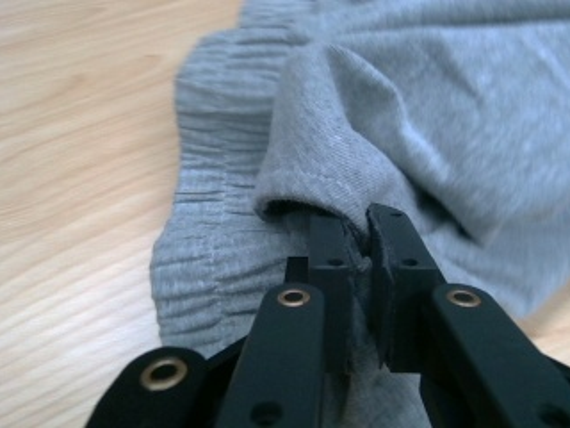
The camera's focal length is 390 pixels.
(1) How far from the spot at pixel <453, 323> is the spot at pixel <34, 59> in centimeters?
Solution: ~26.7 centimeters
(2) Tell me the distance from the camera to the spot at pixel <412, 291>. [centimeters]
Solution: ~7.7 centimeters
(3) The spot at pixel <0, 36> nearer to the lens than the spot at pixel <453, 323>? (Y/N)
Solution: N
